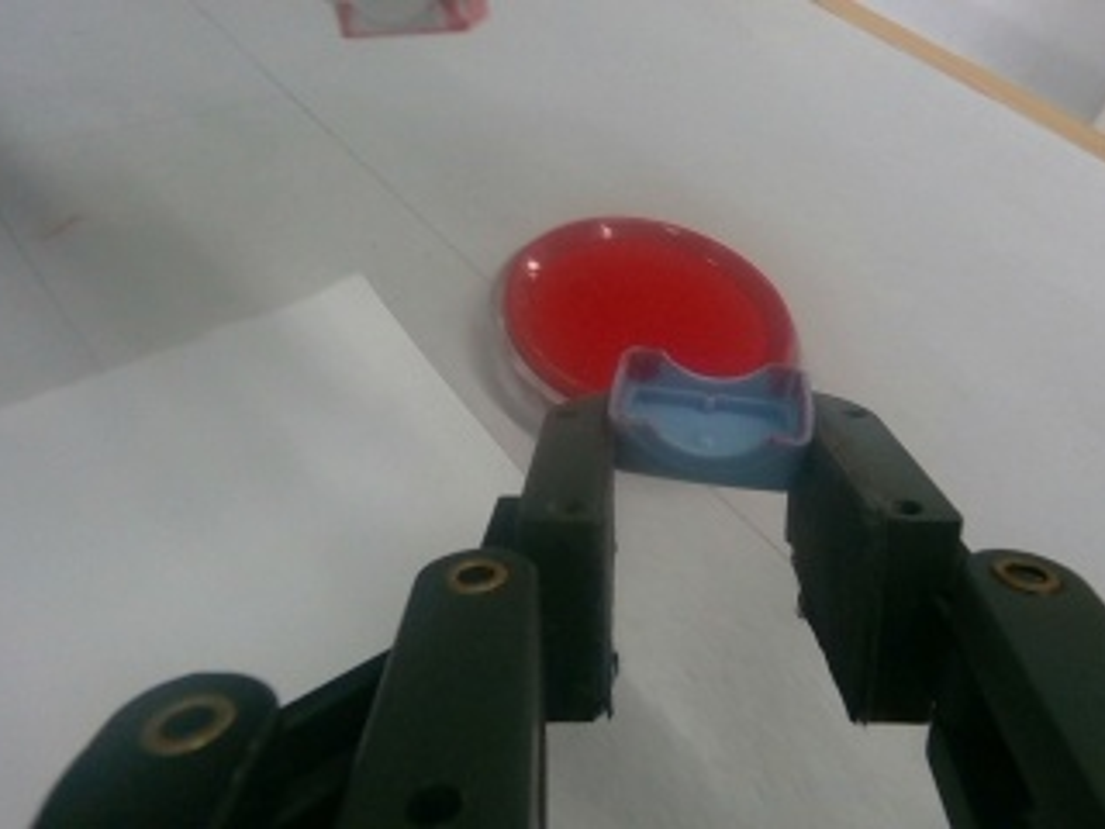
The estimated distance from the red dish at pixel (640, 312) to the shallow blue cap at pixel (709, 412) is 0.111m.
